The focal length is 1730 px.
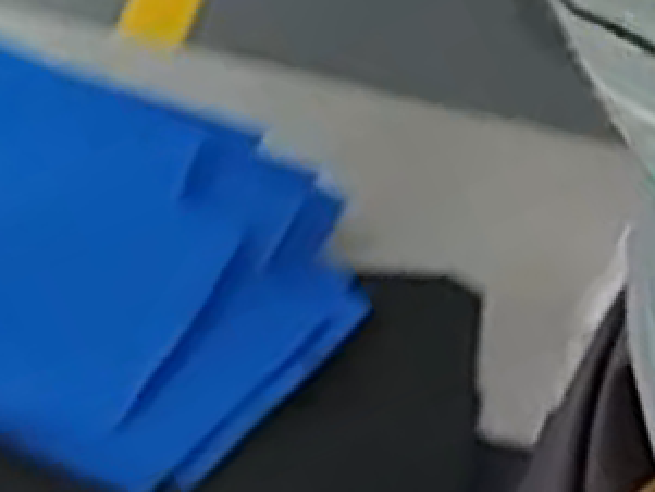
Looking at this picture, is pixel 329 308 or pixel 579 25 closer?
pixel 579 25

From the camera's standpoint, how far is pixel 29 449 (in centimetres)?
72.1

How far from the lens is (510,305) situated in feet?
2.922

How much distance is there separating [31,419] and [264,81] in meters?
0.210

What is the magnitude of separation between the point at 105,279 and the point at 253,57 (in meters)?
0.147

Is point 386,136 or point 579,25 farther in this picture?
point 386,136

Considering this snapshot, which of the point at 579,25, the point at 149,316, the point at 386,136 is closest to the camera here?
the point at 579,25

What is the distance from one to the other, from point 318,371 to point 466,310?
0.228 feet

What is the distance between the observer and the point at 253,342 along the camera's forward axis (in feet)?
2.436

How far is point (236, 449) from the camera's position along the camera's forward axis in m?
0.720

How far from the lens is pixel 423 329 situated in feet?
2.457

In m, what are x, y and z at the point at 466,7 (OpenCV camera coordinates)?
(0.070, -0.121, 0.873)

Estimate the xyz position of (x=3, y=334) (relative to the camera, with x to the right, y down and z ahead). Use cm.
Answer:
(-13.6, 3.7, 75.8)

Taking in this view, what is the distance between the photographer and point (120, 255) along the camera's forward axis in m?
0.768

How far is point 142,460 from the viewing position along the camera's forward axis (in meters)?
0.715

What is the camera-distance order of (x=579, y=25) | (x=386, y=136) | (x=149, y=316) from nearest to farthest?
1. (x=579, y=25)
2. (x=149, y=316)
3. (x=386, y=136)

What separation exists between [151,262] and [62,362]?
0.058 meters

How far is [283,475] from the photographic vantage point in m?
0.712

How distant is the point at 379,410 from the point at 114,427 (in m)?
0.108

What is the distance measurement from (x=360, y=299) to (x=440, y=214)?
0.133 meters

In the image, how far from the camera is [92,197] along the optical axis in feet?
2.608

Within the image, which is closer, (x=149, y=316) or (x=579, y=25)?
(x=579, y=25)

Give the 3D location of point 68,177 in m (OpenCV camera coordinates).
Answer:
(-0.116, -0.031, 0.805)
